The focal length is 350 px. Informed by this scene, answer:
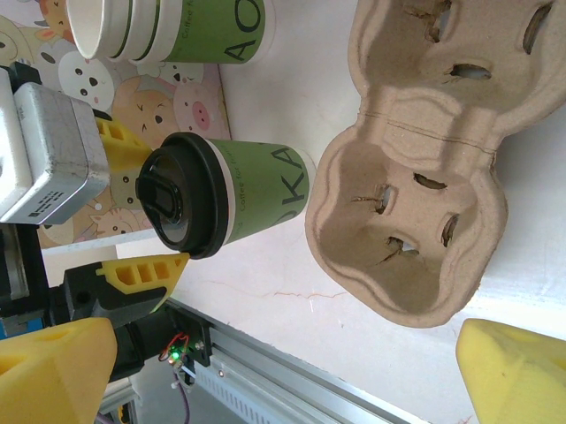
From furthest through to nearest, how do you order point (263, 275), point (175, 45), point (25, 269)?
1. point (263, 275)
2. point (175, 45)
3. point (25, 269)

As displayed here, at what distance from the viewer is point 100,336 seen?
88 mm

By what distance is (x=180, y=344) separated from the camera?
0.532 m

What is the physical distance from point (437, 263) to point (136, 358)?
42.8 centimetres

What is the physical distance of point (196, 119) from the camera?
33.8 centimetres

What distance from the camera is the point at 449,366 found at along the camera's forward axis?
235 mm

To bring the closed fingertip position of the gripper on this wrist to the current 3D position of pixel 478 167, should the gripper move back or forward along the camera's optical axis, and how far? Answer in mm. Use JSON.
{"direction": "forward", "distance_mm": 62}

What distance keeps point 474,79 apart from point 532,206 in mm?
75

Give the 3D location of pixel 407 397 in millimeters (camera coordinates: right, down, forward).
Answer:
(96, 142, 264)

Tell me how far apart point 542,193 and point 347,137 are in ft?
0.351

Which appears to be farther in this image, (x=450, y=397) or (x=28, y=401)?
(x=450, y=397)

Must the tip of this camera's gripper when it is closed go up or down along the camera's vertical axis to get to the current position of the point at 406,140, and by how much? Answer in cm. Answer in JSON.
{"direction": "up", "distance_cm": 6.9}

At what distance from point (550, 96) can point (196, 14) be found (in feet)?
0.719

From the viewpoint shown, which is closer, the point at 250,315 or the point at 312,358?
the point at 312,358

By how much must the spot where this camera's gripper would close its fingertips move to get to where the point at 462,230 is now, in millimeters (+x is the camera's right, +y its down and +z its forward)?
(88, -24, 76)

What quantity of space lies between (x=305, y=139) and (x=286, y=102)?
3.9 cm

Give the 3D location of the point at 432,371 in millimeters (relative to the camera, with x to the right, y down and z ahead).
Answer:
(107, 113, 244)

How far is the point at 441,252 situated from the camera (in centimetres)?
21.2

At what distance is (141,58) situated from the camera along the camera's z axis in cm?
25.2

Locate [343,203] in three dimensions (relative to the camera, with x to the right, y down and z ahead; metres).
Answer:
(0.040, -0.005, 0.221)

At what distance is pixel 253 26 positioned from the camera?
28.3 cm

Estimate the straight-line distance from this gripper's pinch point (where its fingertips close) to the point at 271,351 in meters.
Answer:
0.314

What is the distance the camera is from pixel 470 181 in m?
0.160

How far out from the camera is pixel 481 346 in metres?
0.084

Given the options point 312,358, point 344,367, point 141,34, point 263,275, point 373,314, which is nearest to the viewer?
point 141,34

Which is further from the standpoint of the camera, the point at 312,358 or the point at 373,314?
the point at 312,358

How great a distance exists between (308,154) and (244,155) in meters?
0.082
